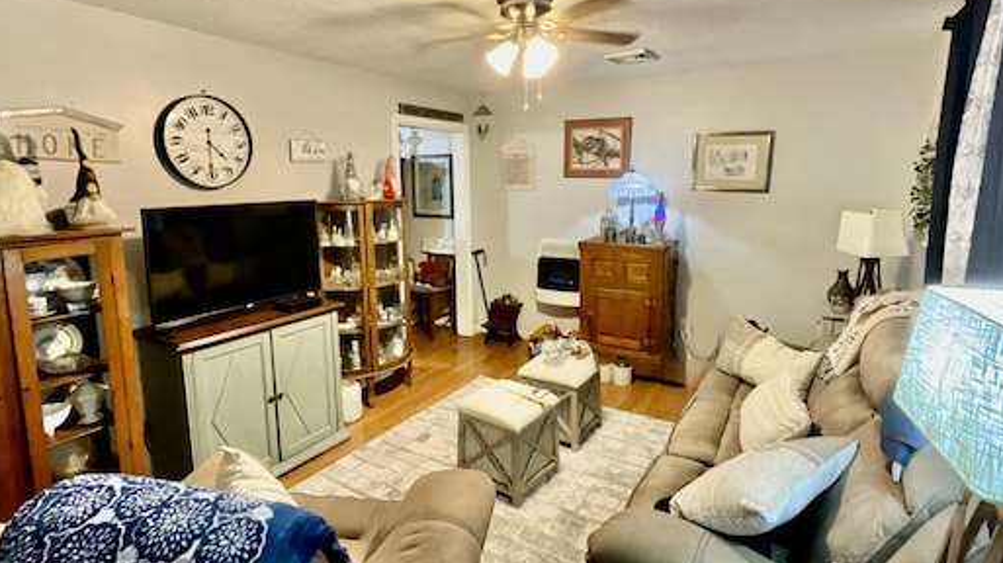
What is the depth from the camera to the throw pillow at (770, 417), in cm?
202.0
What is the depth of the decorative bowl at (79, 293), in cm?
209.8
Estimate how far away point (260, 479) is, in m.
1.281
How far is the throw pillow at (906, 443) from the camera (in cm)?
154.6
